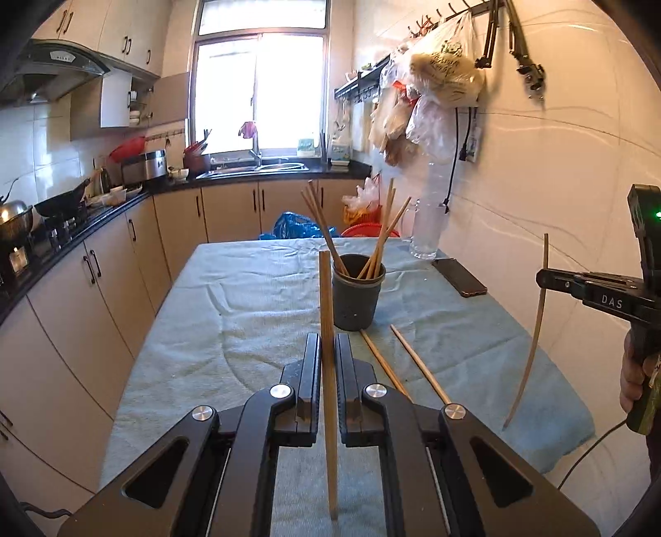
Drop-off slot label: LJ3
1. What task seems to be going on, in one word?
Sorting
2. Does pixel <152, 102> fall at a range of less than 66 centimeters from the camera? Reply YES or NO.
NO
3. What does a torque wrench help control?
How tightly a bolt is turned
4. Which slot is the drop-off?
LJ3
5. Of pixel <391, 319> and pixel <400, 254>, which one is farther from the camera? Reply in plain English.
My answer is pixel <400, 254>.
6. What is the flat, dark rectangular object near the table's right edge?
It looks like a smartphone.
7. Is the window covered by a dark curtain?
No, it's letting in light.
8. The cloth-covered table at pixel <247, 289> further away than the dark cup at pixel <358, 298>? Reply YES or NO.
YES
